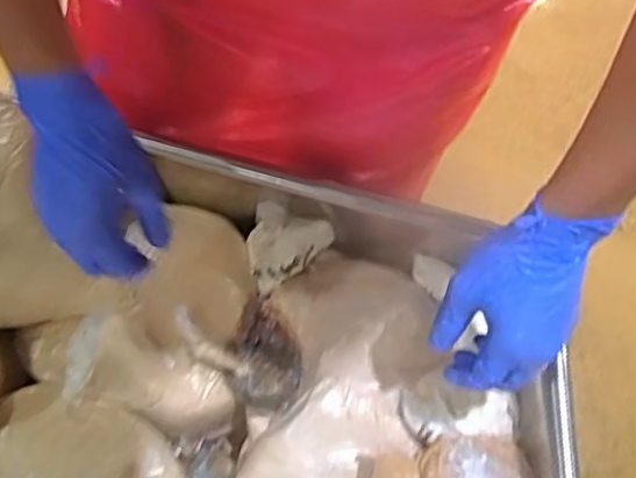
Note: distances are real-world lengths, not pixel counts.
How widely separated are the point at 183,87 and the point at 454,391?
35.6 cm

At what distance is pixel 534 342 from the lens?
531mm

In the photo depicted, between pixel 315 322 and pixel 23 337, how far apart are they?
11.10 inches

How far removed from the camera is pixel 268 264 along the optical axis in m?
0.71

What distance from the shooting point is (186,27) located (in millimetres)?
560

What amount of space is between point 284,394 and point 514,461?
20.0 centimetres

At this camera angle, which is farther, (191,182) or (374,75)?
(191,182)

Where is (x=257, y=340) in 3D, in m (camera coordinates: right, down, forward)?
(-0.062, 0.097, 0.704)

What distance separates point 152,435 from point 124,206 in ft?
0.86

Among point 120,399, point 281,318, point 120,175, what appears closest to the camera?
point 120,175

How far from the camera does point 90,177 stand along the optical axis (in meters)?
0.46

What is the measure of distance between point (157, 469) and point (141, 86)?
347mm

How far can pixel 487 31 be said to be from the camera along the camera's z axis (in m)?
0.54

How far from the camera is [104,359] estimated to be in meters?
0.65

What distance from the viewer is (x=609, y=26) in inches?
64.00

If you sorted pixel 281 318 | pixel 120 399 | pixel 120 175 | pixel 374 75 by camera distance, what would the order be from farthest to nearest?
1. pixel 281 318
2. pixel 120 399
3. pixel 374 75
4. pixel 120 175

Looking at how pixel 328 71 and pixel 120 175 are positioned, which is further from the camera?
pixel 328 71

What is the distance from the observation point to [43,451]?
0.63 metres

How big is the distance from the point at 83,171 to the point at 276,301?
0.30 meters

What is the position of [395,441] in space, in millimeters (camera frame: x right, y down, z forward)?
(63, 176, 667)

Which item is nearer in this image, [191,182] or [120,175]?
[120,175]

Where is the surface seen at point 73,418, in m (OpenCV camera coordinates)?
(-0.229, 0.168, 0.656)

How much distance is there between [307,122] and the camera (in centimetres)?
64.2
